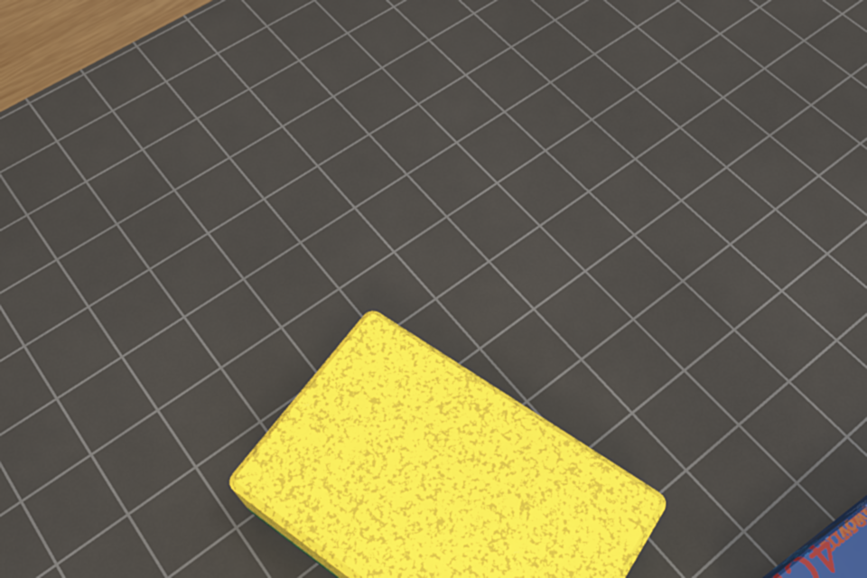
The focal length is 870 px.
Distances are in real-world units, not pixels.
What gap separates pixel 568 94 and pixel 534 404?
0.431ft

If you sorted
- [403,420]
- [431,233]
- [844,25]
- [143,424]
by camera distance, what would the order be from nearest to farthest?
[403,420], [143,424], [431,233], [844,25]

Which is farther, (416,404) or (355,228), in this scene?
(355,228)

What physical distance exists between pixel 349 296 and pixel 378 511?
0.088 metres

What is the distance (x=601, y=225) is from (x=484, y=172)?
48 mm

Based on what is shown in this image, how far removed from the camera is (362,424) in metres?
0.248

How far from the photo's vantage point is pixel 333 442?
24.6 cm

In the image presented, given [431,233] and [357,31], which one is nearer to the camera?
[431,233]

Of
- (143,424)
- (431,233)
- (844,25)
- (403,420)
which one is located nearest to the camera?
(403,420)

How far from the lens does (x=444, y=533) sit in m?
0.234

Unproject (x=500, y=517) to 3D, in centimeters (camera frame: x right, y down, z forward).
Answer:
(1.8, 6.2, 23.5)

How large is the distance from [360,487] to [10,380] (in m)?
0.131

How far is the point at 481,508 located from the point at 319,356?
0.083 meters

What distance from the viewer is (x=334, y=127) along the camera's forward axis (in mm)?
335

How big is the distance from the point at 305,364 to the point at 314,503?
62 mm

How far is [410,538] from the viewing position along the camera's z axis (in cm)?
23.3

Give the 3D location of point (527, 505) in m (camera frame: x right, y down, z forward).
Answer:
(0.026, 0.059, 0.237)

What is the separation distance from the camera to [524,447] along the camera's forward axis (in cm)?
24.5

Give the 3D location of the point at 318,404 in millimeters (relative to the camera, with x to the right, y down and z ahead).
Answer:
(-33, 33, 251)

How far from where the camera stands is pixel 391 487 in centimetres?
24.0

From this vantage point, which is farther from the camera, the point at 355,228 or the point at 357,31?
the point at 357,31

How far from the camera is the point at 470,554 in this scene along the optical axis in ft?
0.757

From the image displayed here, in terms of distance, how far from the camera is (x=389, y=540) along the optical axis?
9.16 inches
